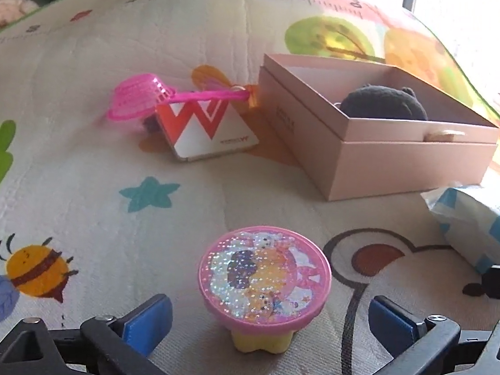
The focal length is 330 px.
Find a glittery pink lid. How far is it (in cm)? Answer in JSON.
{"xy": [264, 278], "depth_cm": 13.4}
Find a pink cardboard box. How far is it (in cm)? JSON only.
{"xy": [351, 157], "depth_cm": 23.2}
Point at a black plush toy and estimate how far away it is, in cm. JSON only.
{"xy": [373, 101], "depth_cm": 28.6}
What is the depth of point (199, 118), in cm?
31.1
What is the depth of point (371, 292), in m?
0.190
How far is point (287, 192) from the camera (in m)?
0.260
